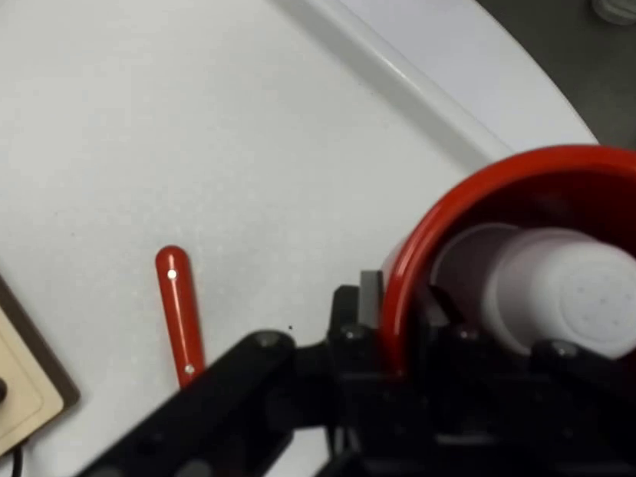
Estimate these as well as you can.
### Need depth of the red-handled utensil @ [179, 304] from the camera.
Its depth is about 11.9 in.

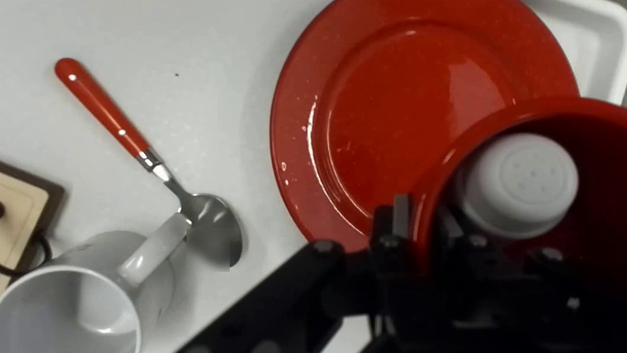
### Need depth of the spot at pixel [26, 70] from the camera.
Its depth is about 12.9 in.

